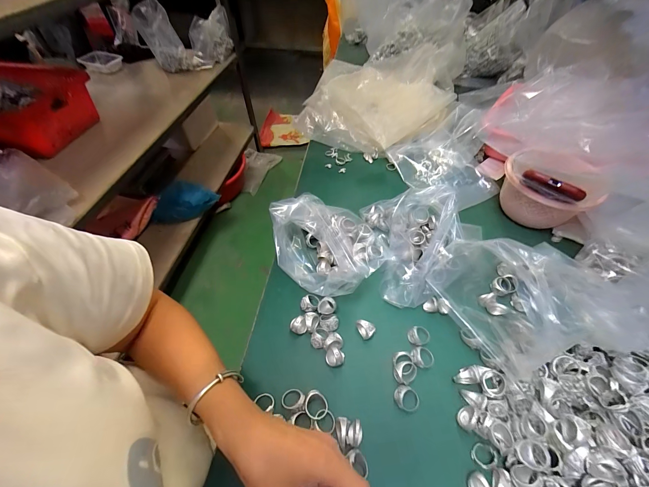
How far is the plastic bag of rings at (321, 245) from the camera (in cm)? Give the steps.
Endpoints: (274, 245), (386, 245)
Actual size ≈ 17.1 cm
Size in the image = 386 - 274 = 112 px
Focal length ≈ 280 px
Depth = focal length × actual size / size in the image = 280 × 17.1 / 112 = 42.8 cm
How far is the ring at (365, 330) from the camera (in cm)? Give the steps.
Endpoints: (365, 320), (365, 340)
Actual size ≈ 2.7 cm
Size in the image = 340 - 320 = 20 px
Depth = focal length × actual size / size in the image = 280 × 2.7 / 20 = 37.8 cm
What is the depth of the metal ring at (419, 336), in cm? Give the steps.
Endpoints: (407, 336), (430, 336)
Actual size ≈ 3.1 cm
Size in the image = 430 - 407 = 23 px
Depth = focal length × actual size / size in the image = 280 × 3.1 / 23 = 37.7 cm
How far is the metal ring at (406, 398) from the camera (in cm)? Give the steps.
Endpoints: (406, 385), (406, 412)
Actual size ≈ 3.2 cm
Size in the image = 412 - 385 = 27 px
Depth = focal length × actual size / size in the image = 280 × 3.2 / 27 = 33.2 cm
